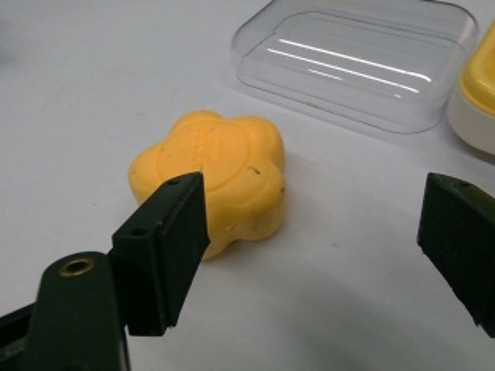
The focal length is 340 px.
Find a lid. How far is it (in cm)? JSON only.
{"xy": [352, 54], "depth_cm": 21.8}
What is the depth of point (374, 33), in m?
0.23
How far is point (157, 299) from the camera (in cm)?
6.7
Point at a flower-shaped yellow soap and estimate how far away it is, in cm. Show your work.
Position in the image: (231, 148)
Edges: (172, 129), (274, 231)
Size in pixels = √((274 − 172)² + (231 − 129)²) = 144 px
Real size ≈ 6.0 cm
Depth = focal length × real size ÷ size in pixels = 340 × 6.0 ÷ 144 = 14.2 cm
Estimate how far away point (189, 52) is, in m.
0.24
